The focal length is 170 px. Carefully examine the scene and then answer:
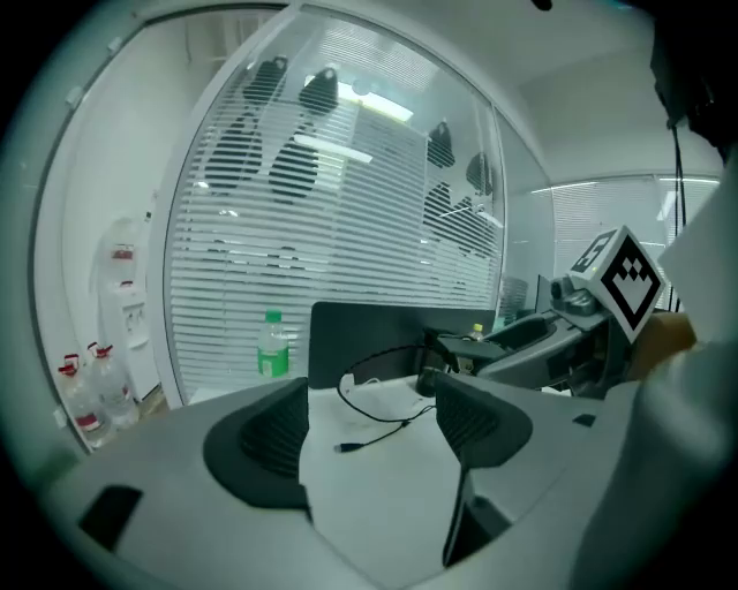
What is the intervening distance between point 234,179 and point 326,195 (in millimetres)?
246

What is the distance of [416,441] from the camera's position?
29.2cm

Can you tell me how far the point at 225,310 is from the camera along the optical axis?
13.59 inches

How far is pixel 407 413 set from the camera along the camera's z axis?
0.382 m

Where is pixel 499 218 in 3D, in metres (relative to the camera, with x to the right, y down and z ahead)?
(0.677, -0.396, 0.734)

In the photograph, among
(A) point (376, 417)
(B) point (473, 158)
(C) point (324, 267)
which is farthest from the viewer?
(B) point (473, 158)

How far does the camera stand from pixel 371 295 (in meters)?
0.511

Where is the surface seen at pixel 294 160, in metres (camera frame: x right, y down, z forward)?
(-0.200, -0.362, 0.381)

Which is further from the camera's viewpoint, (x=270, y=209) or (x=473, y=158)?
(x=473, y=158)

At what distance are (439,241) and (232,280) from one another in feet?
2.196

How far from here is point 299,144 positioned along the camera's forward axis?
0.376 m

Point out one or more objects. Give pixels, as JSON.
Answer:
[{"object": "black cable", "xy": [348, 446]}]

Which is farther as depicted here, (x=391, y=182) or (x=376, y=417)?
(x=391, y=182)

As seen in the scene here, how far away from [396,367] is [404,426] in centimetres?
18.8

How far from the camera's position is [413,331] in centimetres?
50.8

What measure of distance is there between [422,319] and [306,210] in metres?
0.453

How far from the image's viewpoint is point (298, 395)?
0.073 m

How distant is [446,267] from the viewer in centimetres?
64.0
